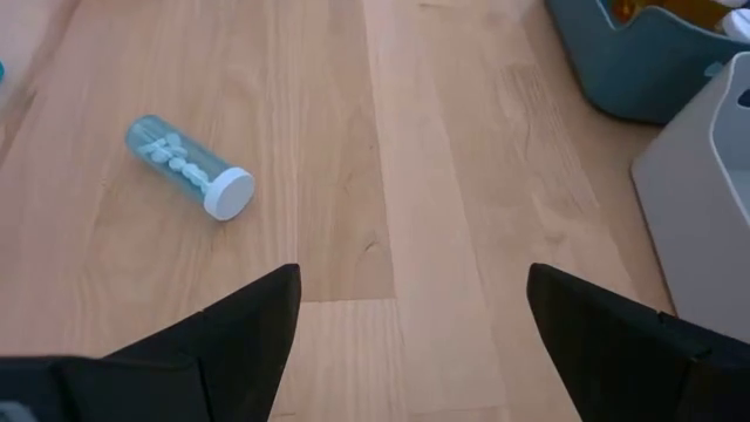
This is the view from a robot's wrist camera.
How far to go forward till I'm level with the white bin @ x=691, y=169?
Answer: 0.108 metres.
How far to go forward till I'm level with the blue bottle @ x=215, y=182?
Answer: 0.069 metres.
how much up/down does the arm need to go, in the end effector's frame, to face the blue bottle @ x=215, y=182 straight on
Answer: 0.009 metres up.
